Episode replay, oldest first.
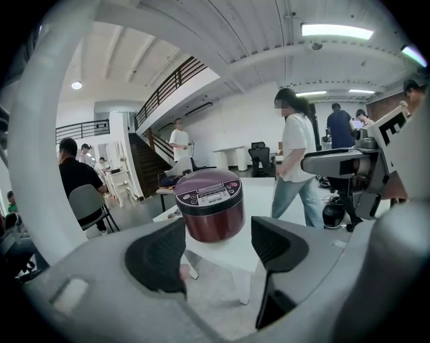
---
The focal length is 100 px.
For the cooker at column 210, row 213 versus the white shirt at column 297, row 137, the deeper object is the white shirt.
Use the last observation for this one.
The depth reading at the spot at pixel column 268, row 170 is ninety-five inches.
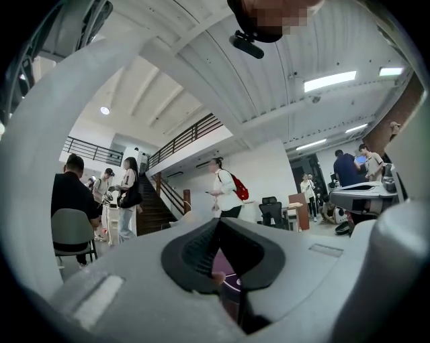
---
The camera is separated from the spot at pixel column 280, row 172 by one hundred eight inches.
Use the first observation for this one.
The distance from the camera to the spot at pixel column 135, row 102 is one hundred sixty-nine inches.
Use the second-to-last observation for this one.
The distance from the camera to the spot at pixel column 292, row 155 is twenty-five inches.
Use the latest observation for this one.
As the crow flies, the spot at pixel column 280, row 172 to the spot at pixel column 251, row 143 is forty-eight inches.
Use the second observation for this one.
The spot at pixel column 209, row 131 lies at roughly one hundred twenty-two inches from the camera.
